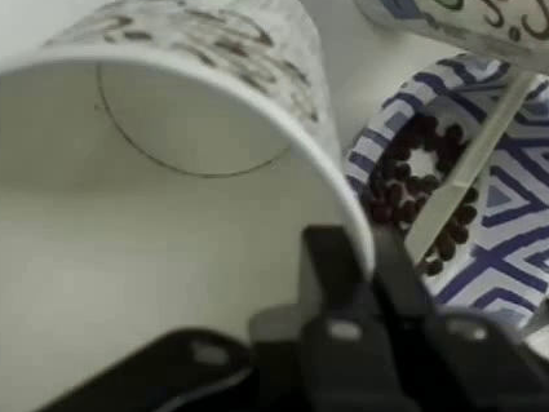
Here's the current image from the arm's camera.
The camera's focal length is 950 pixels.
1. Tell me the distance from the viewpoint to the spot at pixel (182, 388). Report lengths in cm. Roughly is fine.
I'd say 11cm.
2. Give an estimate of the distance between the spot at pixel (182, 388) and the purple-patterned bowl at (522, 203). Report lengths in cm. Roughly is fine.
The distance is about 37cm.
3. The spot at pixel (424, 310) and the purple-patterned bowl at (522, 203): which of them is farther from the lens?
The purple-patterned bowl at (522, 203) is more distant.
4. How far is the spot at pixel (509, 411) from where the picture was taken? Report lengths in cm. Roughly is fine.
Looks like 11cm.
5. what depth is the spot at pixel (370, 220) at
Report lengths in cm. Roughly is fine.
Close to 43cm.
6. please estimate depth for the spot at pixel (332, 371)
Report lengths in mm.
Roughly 118mm from the viewpoint.
